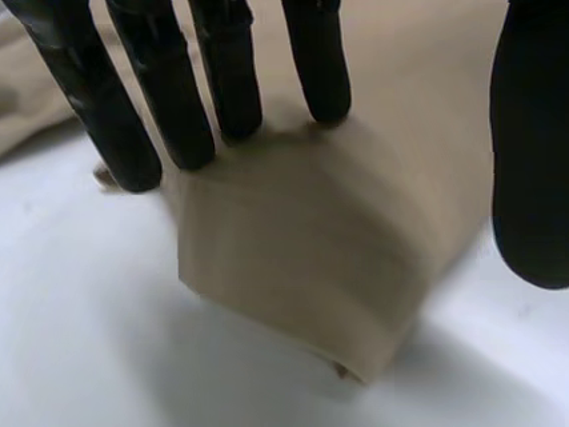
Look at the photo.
| viewer distance to the surface at (217, 416) | 181 mm |
| the surface at (357, 419)-the surface at (120, 255) closer to camera | the surface at (357, 419) |
| the surface at (84, 375) camera range | 206 mm |
| closest between the surface at (36, 330) and the surface at (173, 408) | the surface at (173, 408) |
| Euclidean the surface at (7, 320)–the surface at (173, 408) | 99 mm |
| the surface at (7, 320) depth | 235 mm |
